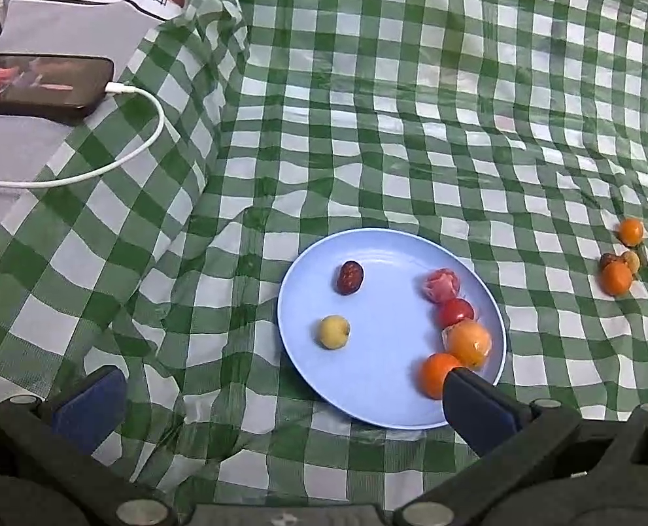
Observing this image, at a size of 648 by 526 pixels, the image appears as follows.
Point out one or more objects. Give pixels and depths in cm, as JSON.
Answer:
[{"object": "phone", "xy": [14, 86], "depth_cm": 29.5}, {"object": "light blue plate", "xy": [388, 393], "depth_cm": 37.1}, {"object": "checked cloth", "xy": [499, 79], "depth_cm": 65.0}]

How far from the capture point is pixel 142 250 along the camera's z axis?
326 mm

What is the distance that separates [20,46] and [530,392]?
56.1 centimetres

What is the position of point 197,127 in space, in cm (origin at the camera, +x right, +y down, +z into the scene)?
(-12.5, -13.6, 46.1)

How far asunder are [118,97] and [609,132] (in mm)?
700

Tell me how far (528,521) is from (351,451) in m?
0.30

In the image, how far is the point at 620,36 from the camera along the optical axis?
621mm

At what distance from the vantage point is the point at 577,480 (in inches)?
2.53

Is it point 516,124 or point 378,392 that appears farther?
point 516,124

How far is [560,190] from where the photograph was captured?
57.8 centimetres

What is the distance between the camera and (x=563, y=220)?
0.55 m

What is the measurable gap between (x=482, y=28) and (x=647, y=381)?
514mm

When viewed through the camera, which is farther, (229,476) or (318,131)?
(318,131)

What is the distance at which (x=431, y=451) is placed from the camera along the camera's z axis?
1.132 ft

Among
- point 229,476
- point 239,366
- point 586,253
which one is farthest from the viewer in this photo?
point 586,253

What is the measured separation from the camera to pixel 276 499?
0.943 feet

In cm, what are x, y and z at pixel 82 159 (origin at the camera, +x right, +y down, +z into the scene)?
(-17.0, -7.3, 30.7)

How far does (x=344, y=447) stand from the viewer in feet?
1.11
